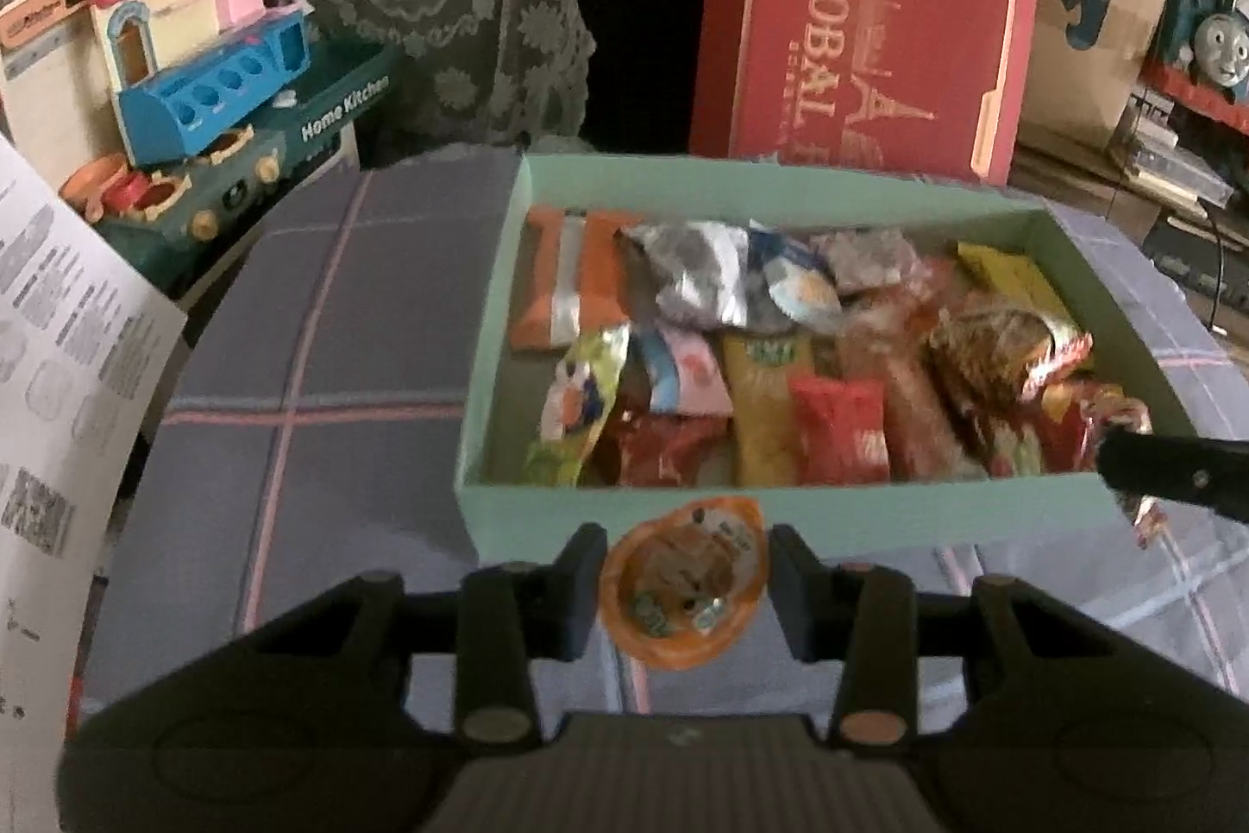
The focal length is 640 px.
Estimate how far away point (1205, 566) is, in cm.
28.2
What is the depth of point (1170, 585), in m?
0.274
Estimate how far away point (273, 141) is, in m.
0.573
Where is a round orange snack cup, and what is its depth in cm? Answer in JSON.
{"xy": [683, 590], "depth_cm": 14.3}
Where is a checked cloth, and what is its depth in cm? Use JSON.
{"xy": [332, 349], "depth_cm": 32.3}
